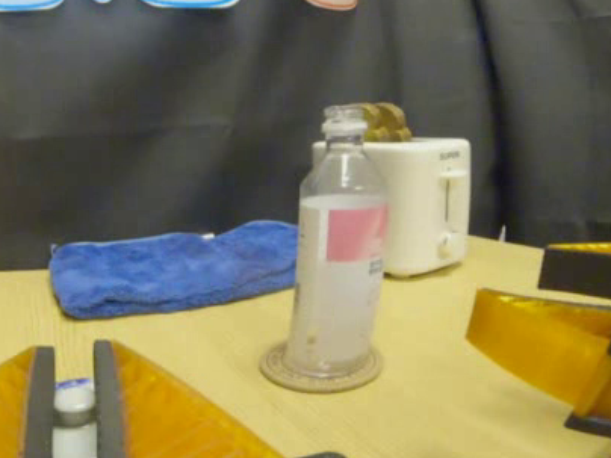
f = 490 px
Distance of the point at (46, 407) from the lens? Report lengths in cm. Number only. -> 9.9
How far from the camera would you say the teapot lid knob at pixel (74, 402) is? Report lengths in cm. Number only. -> 10.9
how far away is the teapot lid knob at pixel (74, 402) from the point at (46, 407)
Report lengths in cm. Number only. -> 1.0
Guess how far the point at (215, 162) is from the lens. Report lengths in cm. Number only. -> 69.1
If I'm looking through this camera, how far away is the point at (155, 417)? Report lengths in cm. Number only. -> 10.5
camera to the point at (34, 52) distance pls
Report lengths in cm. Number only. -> 51.1
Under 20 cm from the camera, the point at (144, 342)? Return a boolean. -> false
